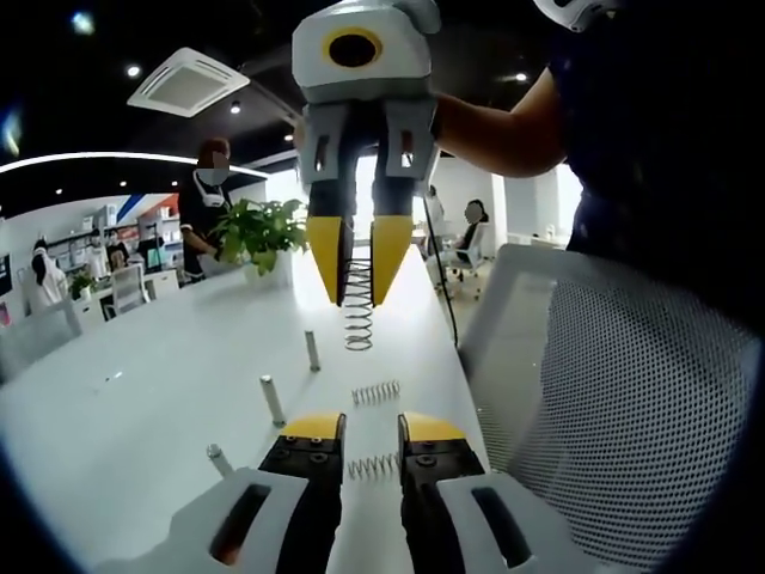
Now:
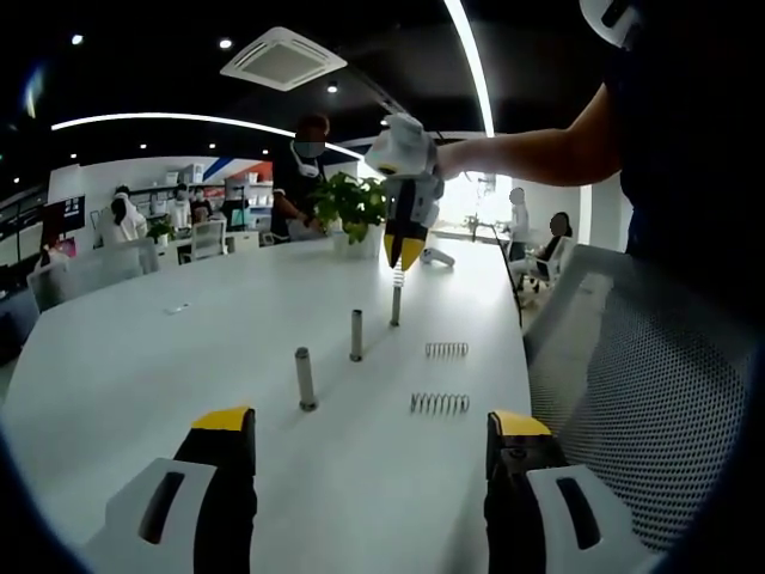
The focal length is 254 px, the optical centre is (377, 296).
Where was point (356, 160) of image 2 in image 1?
[263, 180]
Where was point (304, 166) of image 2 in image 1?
[208, 196]
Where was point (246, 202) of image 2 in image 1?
[161, 240]
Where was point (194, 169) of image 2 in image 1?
[107, 210]
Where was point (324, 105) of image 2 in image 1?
[227, 128]
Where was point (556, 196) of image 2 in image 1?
[468, 185]
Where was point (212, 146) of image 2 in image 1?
[123, 184]
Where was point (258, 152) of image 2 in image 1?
[168, 184]
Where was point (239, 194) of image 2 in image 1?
[152, 232]
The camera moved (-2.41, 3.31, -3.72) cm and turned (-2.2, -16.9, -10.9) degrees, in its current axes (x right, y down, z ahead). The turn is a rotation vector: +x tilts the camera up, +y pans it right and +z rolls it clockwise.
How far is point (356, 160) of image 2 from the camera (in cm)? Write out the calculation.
Match in image 1: (263, 180)
Lens distortion: too large to triangulate
Estimated depth: about 522.3 cm
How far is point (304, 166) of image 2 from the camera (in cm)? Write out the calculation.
Match in image 1: (208, 196)
Lens distortion: too large to triangulate
Estimated depth: about 136.6 cm
